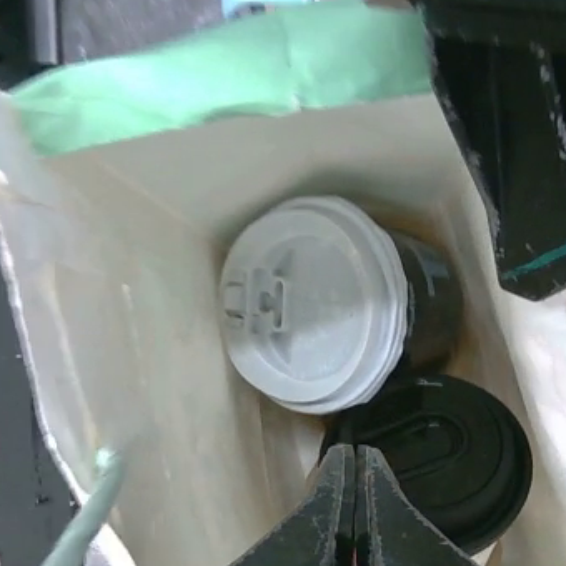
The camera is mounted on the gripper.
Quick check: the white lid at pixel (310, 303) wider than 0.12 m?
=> No
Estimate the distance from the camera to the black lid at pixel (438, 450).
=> 0.26 m
